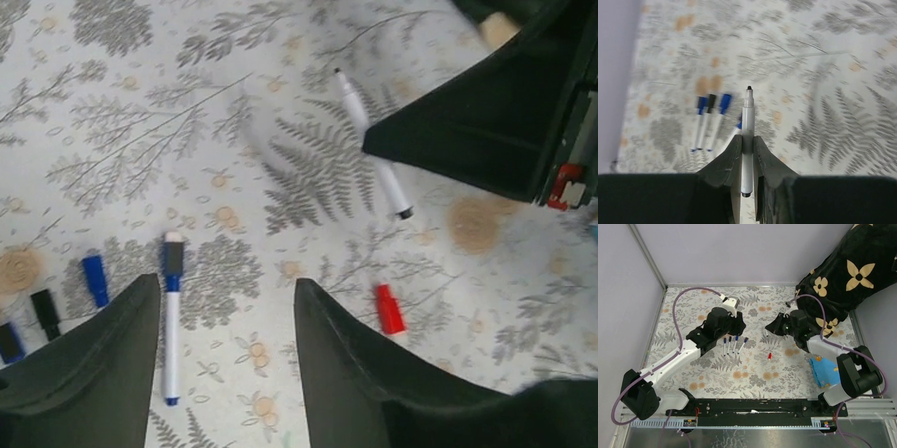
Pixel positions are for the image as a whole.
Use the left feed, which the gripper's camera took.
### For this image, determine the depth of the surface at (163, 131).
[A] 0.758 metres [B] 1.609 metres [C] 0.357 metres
[C]

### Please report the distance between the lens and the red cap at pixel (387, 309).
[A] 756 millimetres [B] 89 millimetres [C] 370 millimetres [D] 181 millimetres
[C]

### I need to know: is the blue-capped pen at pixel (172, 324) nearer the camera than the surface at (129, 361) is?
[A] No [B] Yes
[A]

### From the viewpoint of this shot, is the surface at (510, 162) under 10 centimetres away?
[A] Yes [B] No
[B]

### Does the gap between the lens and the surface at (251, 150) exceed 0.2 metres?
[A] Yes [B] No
[A]

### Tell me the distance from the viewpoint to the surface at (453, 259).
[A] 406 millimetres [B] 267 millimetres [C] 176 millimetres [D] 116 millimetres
[A]

